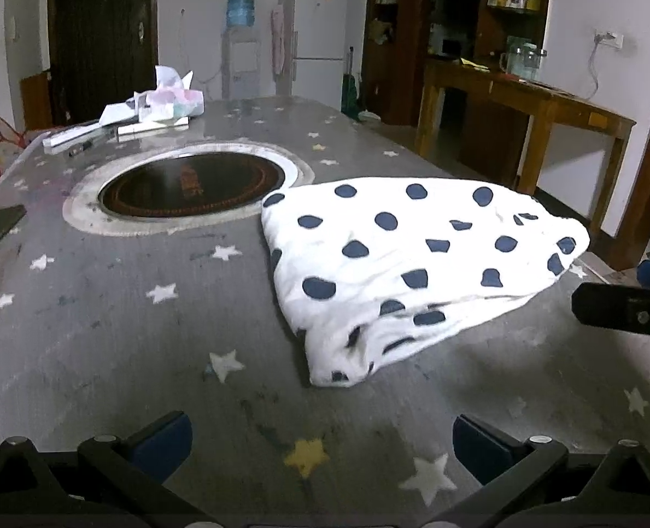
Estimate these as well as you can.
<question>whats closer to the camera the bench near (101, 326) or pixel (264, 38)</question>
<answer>bench near (101, 326)</answer>
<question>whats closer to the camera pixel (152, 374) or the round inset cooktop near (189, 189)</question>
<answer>pixel (152, 374)</answer>
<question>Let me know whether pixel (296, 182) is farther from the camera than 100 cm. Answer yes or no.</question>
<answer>no</answer>
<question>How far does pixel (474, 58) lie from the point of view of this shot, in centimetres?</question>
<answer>247.1</answer>
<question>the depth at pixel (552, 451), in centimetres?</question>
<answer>7.9</answer>
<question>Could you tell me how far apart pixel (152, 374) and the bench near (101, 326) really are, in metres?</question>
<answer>0.065</answer>
